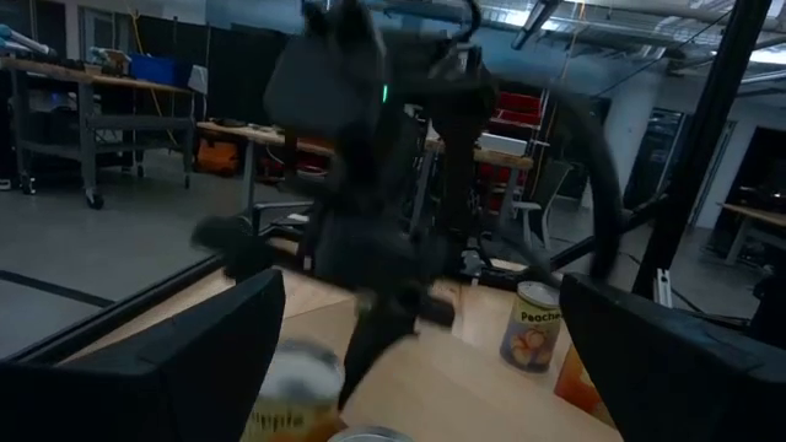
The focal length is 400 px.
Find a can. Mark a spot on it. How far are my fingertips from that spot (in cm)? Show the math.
Where the fingertips would meet: at (432, 294), depth ≈ 11.0 cm
Can: at (528, 344), depth ≈ 51.6 cm
Forward = object depth − fingertip depth = 51.6 − 11.0 = 40.6 cm
Right of the fingertips ≈ 16.3 cm
Down from the fingertips ≈ 13.7 cm
Total distance = √(forward² + right² + down²) = √(40.6² + 16.3² + 13.7²) = 45.8 cm
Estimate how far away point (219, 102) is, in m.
3.956
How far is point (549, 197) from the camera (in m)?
3.277
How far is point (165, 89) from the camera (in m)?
3.595
